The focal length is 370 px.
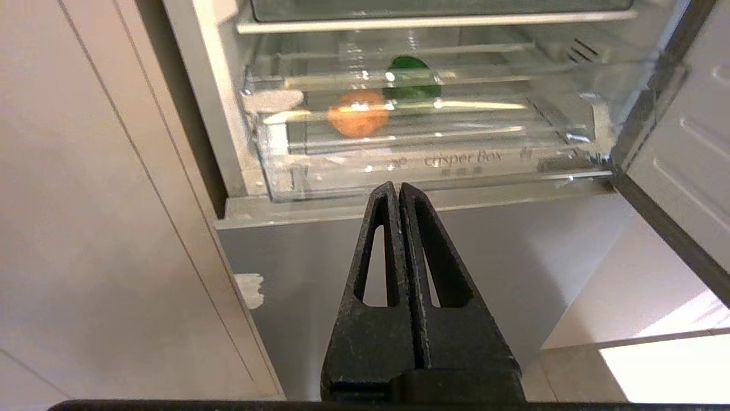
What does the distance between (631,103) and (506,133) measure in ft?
0.501

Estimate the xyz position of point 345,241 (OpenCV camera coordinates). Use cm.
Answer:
(-3.0, 5.0, 53.0)

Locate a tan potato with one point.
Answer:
(358, 113)

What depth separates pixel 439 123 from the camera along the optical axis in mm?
507

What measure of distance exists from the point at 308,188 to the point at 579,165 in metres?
0.389

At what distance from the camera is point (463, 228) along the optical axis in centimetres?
53.1

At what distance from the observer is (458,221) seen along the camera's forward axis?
521mm

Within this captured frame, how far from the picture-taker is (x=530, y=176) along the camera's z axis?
52.8cm

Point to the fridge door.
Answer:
(684, 149)

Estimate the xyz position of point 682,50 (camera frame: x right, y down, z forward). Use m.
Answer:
(0.341, -0.168, 0.395)

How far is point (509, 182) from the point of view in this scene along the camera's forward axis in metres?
0.527

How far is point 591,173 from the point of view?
52.2 centimetres

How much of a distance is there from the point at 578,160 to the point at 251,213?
46.7cm

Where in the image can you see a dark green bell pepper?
[412, 76]

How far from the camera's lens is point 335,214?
0.509 metres

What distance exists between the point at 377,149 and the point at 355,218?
0.099m

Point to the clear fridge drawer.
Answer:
(455, 162)

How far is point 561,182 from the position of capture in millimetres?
526
